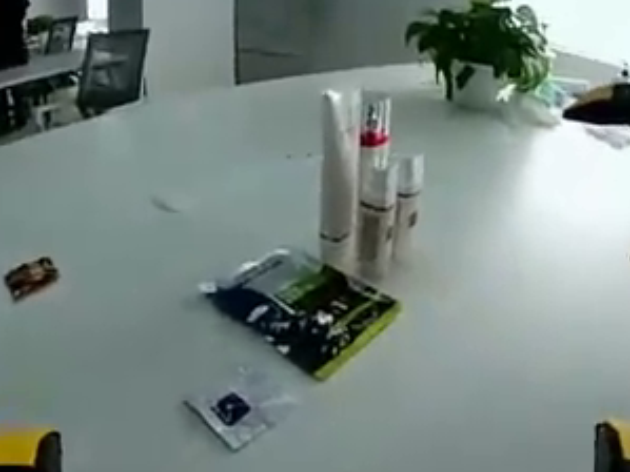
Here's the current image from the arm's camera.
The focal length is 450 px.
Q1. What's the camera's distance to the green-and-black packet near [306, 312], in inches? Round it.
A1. around 16 in

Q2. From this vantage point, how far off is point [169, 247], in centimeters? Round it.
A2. around 49 cm

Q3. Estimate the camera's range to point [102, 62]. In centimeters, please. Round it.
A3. around 200 cm

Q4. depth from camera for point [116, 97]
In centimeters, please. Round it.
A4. around 201 cm

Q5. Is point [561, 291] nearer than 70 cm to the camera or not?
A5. yes

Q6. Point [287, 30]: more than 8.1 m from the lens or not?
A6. no

